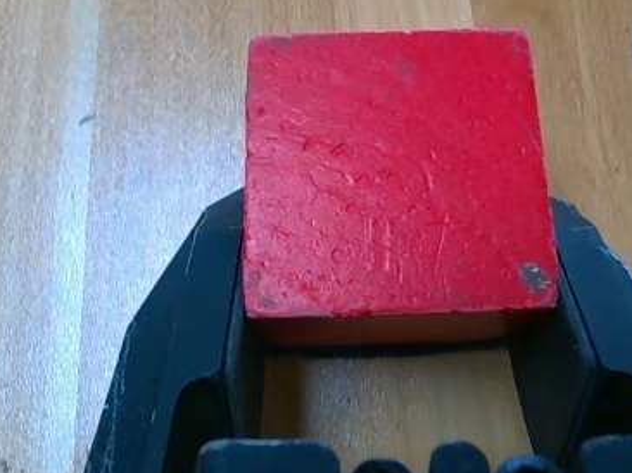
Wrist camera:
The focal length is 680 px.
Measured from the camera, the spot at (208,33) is 5.9 inches away.
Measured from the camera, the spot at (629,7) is 6.0 inches away.
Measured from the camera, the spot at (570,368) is 3.5 inches away.
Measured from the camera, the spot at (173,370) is 3.2 inches away.
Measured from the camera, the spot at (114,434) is 3.0 inches away.
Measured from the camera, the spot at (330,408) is 5.0 inches away.
